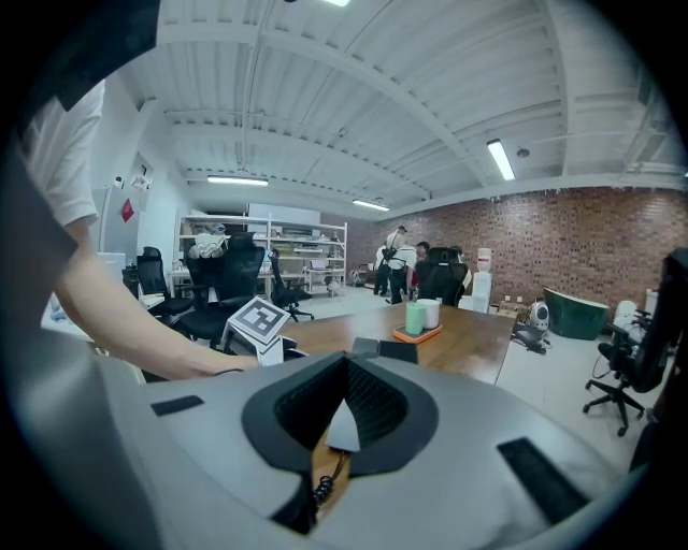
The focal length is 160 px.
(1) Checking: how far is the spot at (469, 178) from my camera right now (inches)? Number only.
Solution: 114
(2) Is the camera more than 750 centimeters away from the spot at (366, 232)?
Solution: No.
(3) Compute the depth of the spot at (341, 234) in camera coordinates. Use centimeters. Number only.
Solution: 516
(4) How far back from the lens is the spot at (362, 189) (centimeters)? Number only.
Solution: 424
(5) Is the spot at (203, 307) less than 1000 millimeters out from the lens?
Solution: No.
